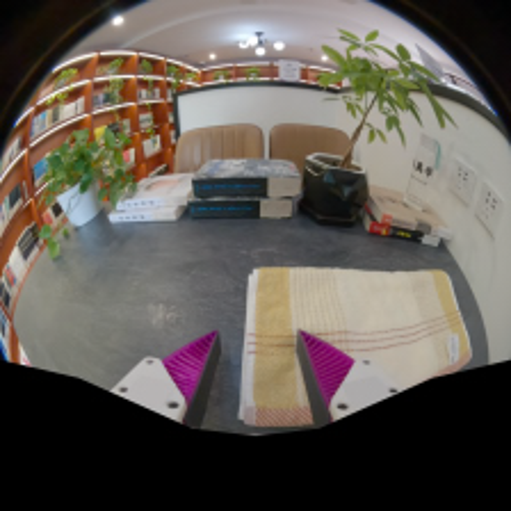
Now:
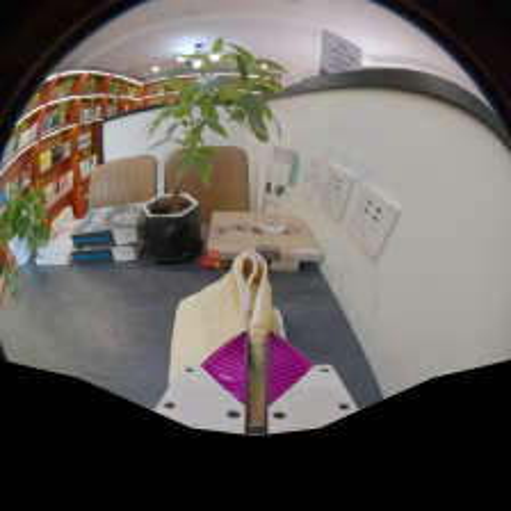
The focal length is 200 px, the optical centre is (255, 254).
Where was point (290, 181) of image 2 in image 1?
[436, 165]
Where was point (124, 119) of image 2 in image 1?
[203, 94]
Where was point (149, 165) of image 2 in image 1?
[253, 134]
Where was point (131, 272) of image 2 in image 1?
[290, 230]
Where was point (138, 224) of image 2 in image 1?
[302, 176]
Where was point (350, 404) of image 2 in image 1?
on the gripper
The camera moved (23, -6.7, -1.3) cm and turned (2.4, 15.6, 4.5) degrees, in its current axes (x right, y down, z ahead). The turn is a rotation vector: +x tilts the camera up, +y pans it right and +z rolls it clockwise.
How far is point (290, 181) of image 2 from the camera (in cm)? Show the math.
Match in image 1: (436, 165)
Lens distortion: too large to triangulate
Depth by eye ~ 37.2 cm
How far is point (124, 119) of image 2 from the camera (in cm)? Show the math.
Match in image 1: (203, 94)
Lens distortion: too large to triangulate
Depth by eye ~ 91.4 cm
